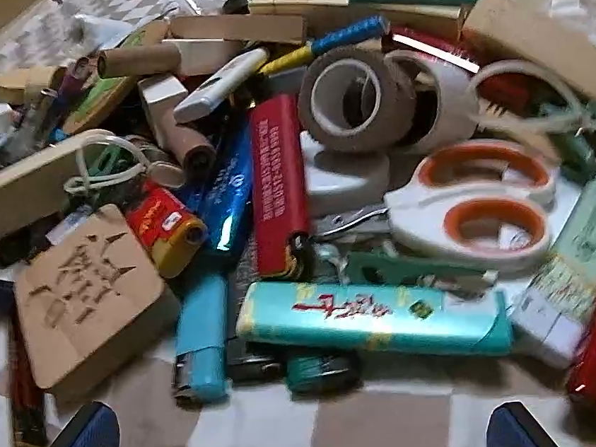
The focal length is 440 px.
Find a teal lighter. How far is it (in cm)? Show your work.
Location: (372, 328)
Opposite edges: (239, 313), (512, 324)
Size in the image = √((512 − 239)² + (324 − 313)²) = 273 px
True size ≈ 8.1 cm
Depth = focal length × true size / size in the image = 440 × 8.1 / 273 = 13.1 cm
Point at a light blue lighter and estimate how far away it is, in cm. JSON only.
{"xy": [199, 339], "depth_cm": 14.5}
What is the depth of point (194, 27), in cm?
22.3
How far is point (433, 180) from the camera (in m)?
0.163
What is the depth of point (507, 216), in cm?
14.3
